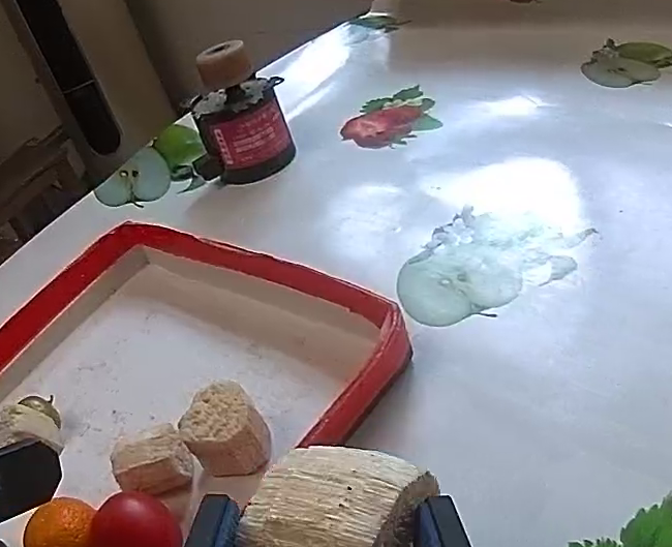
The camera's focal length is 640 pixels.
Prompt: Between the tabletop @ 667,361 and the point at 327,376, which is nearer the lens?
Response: The tabletop @ 667,361

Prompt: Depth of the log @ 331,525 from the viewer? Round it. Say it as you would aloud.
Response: Eleven centimetres

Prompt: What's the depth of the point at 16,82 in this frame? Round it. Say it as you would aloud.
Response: One hundred ninety-four centimetres

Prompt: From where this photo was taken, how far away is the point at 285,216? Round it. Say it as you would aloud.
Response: Thirty-eight centimetres

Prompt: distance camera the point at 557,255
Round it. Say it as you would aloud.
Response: Twenty-nine centimetres

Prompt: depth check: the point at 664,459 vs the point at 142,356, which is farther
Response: The point at 142,356

